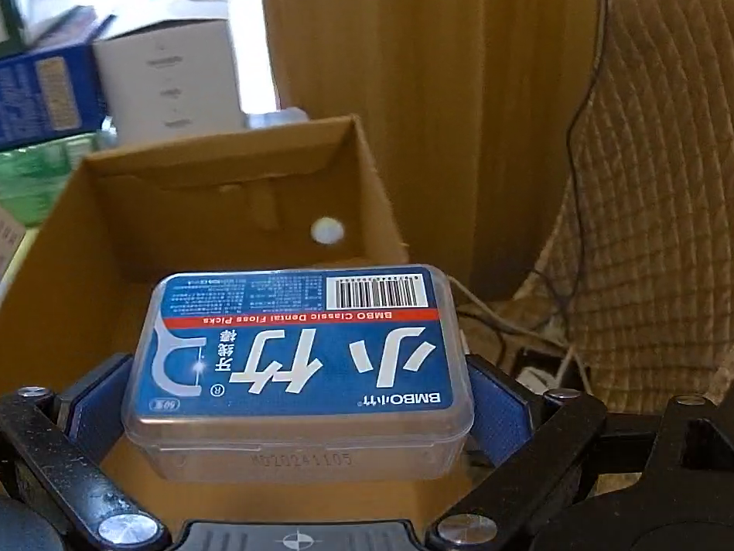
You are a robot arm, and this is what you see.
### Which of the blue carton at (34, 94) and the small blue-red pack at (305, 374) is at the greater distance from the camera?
blue carton

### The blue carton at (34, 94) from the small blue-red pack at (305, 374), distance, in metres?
0.48

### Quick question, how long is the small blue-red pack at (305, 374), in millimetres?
71

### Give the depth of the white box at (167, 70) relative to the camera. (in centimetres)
52

